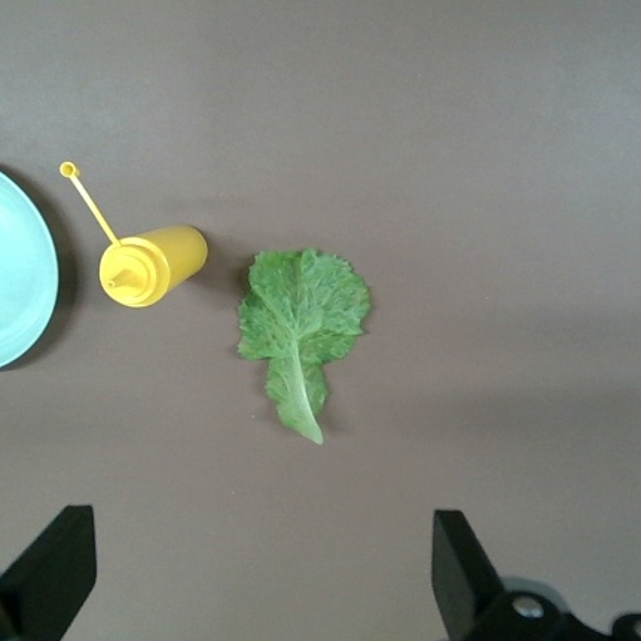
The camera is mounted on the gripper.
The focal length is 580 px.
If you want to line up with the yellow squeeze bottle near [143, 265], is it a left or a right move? Left, that's it.
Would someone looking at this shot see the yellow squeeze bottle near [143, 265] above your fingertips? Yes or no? Yes.
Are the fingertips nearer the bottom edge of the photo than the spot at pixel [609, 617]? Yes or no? No.
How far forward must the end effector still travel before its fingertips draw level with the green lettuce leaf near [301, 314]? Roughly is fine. About 14in.
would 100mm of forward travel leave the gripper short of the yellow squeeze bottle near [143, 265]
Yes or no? yes
